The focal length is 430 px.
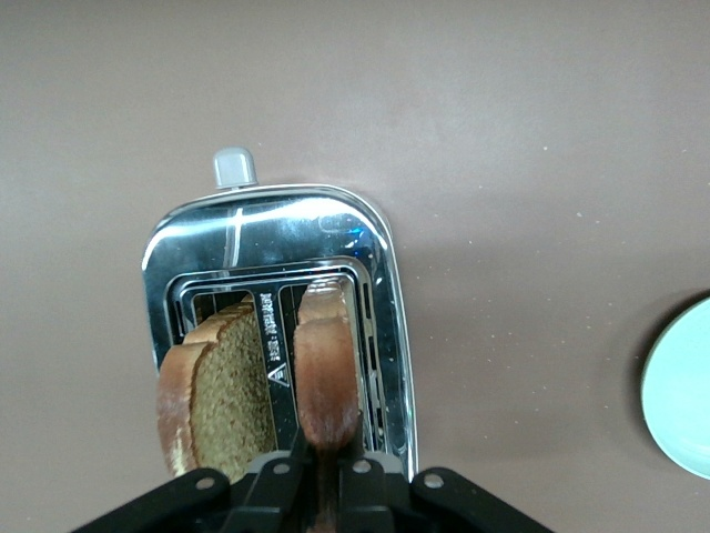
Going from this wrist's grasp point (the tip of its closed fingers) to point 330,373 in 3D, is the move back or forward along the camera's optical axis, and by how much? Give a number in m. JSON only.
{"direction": "back", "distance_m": 0.039}

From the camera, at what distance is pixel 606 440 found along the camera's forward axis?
0.442m

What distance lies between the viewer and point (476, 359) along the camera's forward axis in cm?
43.5

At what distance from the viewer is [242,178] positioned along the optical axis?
0.276 meters

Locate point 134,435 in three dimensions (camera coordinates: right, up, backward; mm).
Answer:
(-246, -181, -468)

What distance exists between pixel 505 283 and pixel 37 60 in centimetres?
50.1

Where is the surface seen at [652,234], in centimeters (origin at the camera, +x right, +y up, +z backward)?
(28.0, 3.5, -40.6)

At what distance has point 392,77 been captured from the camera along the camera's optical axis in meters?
0.396

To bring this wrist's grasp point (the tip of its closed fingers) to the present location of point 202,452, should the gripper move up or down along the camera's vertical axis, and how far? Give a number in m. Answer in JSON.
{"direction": "down", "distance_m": 0.030}

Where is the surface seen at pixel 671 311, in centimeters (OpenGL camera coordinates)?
(30.6, -3.9, -41.7)

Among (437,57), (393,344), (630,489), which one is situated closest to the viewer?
(393,344)

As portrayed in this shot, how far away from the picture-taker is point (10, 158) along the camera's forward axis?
1.397ft

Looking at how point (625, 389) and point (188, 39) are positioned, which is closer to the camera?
point (188, 39)

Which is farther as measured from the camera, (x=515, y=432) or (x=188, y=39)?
(x=515, y=432)

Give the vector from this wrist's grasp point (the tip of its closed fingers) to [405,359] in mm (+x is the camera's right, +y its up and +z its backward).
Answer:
(38, 10, -89)

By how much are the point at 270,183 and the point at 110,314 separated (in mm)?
219

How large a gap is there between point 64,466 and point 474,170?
0.546m

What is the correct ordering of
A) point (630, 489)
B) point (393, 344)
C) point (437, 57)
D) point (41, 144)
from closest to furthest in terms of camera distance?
point (393, 344) → point (437, 57) → point (41, 144) → point (630, 489)

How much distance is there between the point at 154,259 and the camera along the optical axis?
0.808ft

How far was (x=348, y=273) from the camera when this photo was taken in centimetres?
24.1

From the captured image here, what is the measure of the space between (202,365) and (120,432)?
329mm

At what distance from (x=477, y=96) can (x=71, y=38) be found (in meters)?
0.387

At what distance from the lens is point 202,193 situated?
42.2 cm

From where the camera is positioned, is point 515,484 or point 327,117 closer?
point 327,117

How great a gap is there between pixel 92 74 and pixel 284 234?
0.322 meters

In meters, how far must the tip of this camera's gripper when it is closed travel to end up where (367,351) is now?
0.087

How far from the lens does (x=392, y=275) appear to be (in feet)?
0.802
